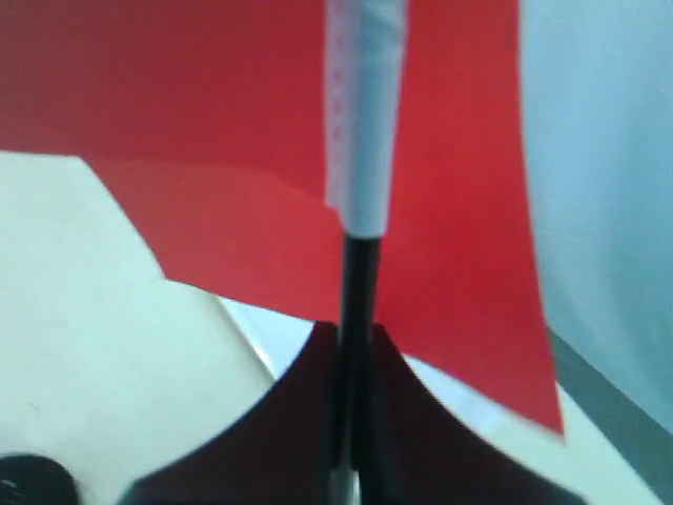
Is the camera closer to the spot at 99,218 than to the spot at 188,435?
no
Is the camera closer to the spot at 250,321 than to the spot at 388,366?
no
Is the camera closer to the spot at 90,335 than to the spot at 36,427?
no
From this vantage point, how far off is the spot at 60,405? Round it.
~29 cm
